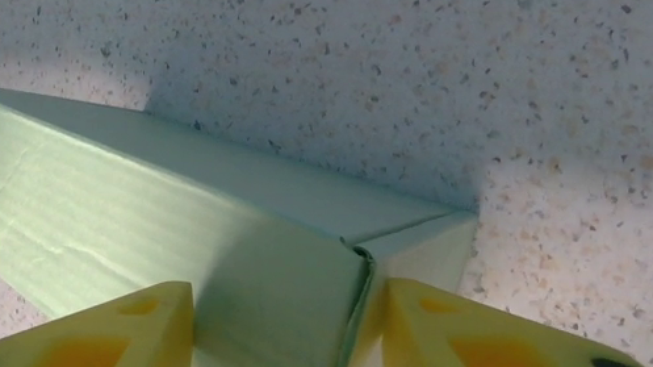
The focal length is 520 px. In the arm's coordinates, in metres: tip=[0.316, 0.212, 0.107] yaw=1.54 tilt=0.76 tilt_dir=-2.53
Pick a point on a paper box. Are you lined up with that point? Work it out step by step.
Paper box: pixel (92, 204)
Going straight down, the gripper lands at: (284, 305)
Error right in the image ≈ -0.048 m
Error up in the image ≈ 0.018 m
Image right, in the arm's axes = (cos(yaw), sin(yaw)) = (cos(1.54), sin(1.54)) = (0.031, 1.000)
Image up, in the arm's axes = (-sin(yaw), cos(yaw)) = (-1.000, 0.031)
Move = error right · image right + error up · image up = -0.048 · (0.031, 1.000) + 0.018 · (-1.000, 0.031) = (-0.019, -0.047) m
New position = tip + move = (0.316, 0.212) + (-0.019, -0.047) = (0.297, 0.165) m
Distance to move = √((-0.019)² + (-0.047)²) = 0.051 m
Lined up (within 0.02 m)? 0.051 ≥ 0.02, so no
